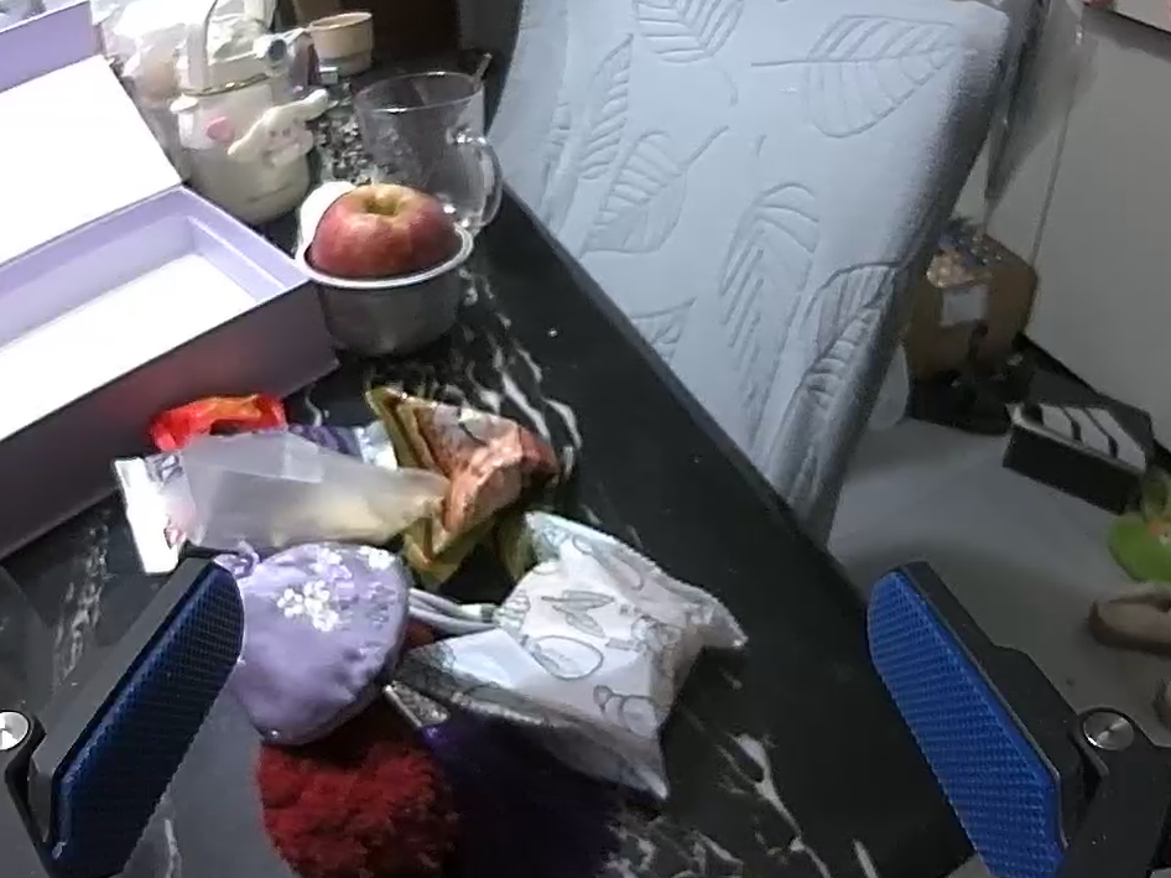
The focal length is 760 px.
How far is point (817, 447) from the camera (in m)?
0.463
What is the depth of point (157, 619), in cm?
8.7
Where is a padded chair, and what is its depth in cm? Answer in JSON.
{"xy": [734, 190], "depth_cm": 52.3}
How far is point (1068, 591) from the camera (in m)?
1.039
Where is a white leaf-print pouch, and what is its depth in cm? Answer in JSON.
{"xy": [610, 635], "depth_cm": 21.5}
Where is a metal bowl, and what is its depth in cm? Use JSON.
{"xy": [391, 317], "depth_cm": 39.0}
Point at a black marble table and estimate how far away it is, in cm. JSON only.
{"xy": [759, 834], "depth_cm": 19.9}
